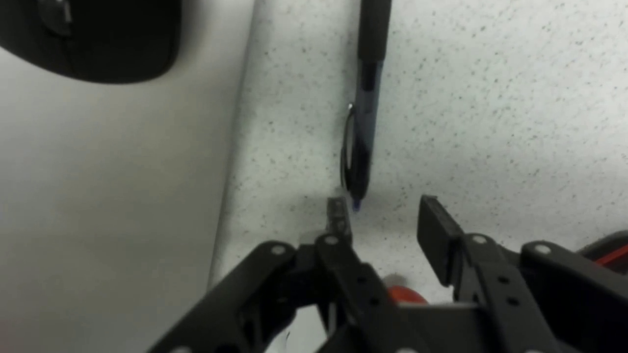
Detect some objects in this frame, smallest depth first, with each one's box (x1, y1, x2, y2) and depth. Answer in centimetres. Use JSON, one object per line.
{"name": "black computer mouse", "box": [0, 0, 182, 83], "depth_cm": 10.9}
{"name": "silver laptop", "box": [0, 0, 254, 353], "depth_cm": 16.4}
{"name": "black pen", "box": [340, 0, 392, 211], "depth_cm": 17.0}

